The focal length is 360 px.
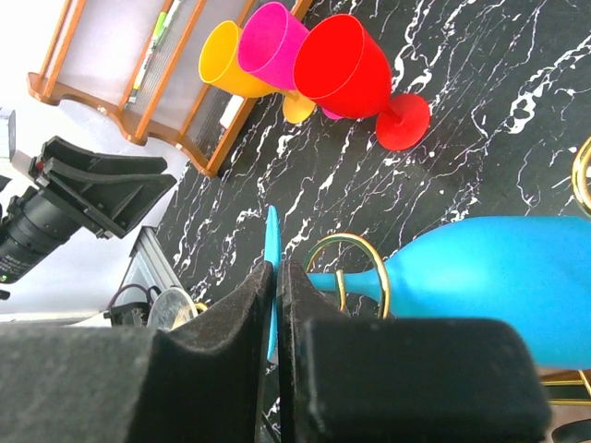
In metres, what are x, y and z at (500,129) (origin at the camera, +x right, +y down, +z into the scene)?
(0.218, -0.101, 0.383)

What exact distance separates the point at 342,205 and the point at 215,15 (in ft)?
1.557

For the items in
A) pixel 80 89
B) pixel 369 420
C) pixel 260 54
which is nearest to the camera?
pixel 369 420

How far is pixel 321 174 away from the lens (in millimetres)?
541

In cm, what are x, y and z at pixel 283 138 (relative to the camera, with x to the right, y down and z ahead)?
(-2.2, -14.4, 60.8)

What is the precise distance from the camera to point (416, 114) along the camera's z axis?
1.471 feet

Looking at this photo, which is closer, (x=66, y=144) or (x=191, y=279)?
(x=66, y=144)

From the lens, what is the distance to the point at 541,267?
0.450 ft

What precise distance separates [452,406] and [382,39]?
0.556 m

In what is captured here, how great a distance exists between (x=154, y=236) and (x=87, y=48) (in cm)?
41.5

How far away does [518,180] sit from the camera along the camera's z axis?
0.365m

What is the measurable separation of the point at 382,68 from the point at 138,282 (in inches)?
30.47

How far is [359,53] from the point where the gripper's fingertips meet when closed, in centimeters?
30.7

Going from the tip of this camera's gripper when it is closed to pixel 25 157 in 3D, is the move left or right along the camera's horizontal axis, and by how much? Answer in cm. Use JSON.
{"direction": "left", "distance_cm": 25.4}

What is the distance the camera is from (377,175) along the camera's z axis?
477 millimetres

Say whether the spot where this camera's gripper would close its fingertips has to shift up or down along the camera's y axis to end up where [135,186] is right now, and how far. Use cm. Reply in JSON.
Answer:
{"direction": "up", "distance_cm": 5.7}

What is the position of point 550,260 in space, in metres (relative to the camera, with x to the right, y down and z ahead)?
(0.097, 0.014, 0.137)

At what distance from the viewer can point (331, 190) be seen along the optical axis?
0.524 metres

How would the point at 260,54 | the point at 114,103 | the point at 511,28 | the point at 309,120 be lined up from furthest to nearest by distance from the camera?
the point at 114,103 > the point at 309,120 > the point at 260,54 > the point at 511,28

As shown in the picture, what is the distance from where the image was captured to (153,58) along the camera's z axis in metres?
0.646

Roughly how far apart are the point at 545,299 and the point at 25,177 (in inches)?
16.70

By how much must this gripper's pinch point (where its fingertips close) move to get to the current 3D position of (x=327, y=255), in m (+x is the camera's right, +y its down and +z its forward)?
(0.052, 0.026, 0.362)

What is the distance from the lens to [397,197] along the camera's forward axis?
0.453 meters

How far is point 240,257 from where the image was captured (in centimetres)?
63.8

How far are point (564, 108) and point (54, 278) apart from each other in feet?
3.229

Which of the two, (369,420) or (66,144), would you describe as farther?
(66,144)

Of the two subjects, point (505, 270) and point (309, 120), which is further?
point (309, 120)
